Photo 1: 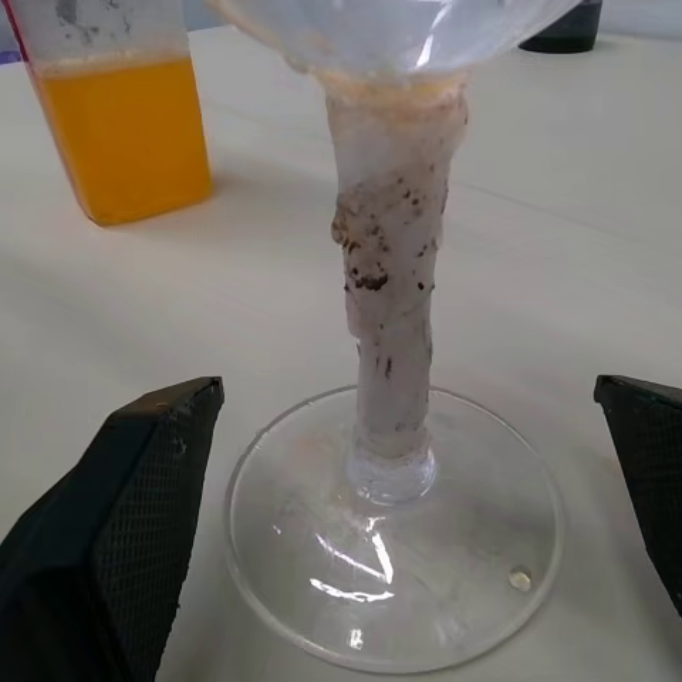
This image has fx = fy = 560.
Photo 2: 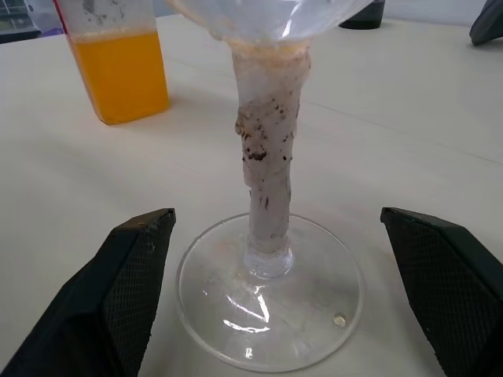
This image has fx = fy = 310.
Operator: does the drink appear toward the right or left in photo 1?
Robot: left
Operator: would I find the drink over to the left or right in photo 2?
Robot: left
